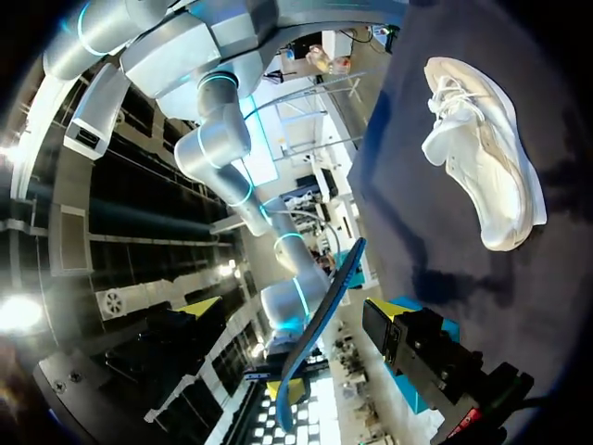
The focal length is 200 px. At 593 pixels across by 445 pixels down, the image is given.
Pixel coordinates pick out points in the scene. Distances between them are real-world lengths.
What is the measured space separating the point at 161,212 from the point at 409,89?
5.23 metres

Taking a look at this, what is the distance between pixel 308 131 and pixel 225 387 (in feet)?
23.37

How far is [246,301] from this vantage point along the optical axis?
6.88 meters

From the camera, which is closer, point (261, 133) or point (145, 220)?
point (261, 133)

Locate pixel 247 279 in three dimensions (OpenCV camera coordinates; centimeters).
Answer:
(-175.4, 195.7, 700.6)

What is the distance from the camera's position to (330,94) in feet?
8.59

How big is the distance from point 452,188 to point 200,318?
434 millimetres

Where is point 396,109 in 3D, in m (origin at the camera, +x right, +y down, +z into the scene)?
(0.253, -0.293, 0.378)

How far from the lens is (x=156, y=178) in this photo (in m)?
4.01

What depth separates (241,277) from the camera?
272.89 inches

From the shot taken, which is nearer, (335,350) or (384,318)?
(384,318)

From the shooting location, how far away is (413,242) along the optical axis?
1.701 ft

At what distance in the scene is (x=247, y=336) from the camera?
6.24 m

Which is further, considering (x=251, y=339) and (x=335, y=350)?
(x=251, y=339)

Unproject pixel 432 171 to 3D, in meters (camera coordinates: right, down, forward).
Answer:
(0.304, -0.122, 0.343)

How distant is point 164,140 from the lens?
4.26m

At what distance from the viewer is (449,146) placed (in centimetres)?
16.9

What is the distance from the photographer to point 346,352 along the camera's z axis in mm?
5613

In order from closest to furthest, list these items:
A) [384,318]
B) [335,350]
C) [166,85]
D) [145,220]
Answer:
[384,318], [166,85], [145,220], [335,350]

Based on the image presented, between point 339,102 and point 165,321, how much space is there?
310.8 cm

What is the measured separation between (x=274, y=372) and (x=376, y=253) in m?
0.81

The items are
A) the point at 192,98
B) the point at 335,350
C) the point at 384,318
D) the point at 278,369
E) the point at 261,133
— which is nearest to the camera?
the point at 384,318

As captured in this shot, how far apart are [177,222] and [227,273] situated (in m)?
2.69
